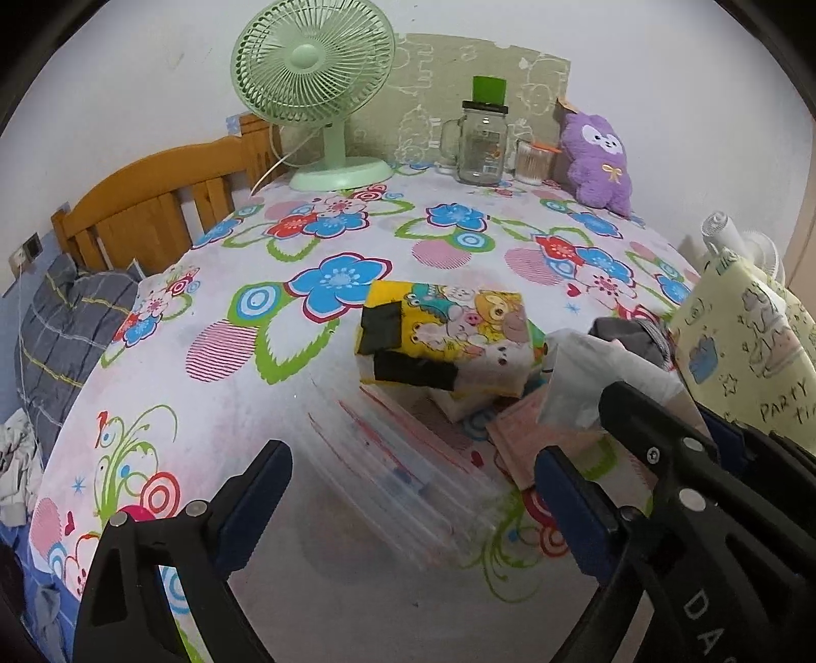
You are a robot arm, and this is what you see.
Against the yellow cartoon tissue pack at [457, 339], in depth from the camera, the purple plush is farther.
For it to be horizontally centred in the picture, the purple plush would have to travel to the left.
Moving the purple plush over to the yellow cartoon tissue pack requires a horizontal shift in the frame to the left.
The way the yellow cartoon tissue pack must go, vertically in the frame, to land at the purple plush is up.
